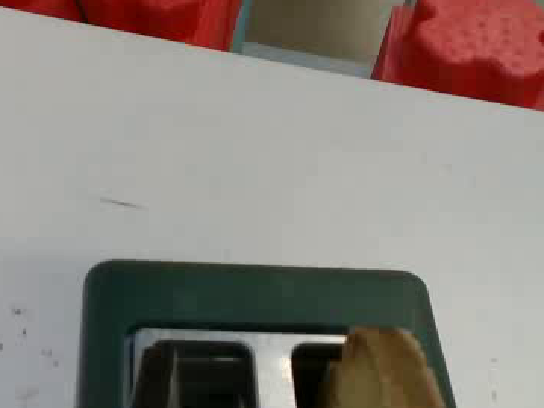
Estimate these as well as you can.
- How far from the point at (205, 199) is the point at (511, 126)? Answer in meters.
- 0.231 m
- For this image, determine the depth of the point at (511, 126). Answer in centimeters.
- 65.5 cm
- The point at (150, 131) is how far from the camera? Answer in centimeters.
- 59.9 cm
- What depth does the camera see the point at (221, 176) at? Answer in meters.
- 0.582 m
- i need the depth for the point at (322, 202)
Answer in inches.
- 22.8 in
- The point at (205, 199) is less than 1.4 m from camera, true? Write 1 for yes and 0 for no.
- 1
